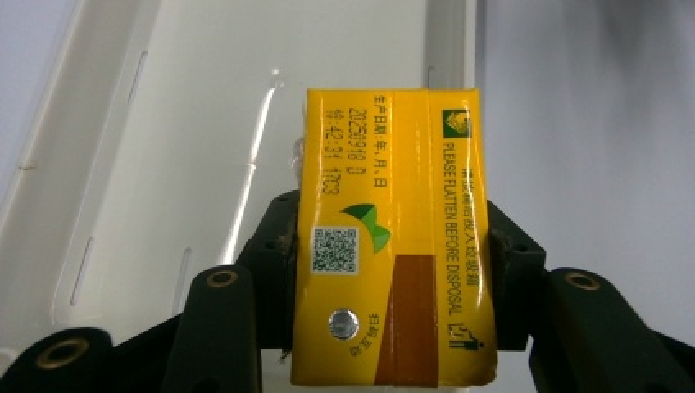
| far object the spot at pixel [45, 64] vs the spot at pixel [667, 230] | The spot at pixel [45, 64]. |
| depth at the spot at pixel [535, 76] | 199 mm. |
| depth reading for the spot at pixel [49, 320] | 179 mm. |
| distance from camera to the spot at pixel [425, 81] | 201 mm. |
| distance the spot at pixel [667, 230] to the spot at pixel [425, 81] | 144 mm. |
| direct distance the spot at pixel [127, 220]–the spot at pixel [535, 76] | 240 mm. |
| depth at the spot at pixel [127, 220] | 193 mm. |
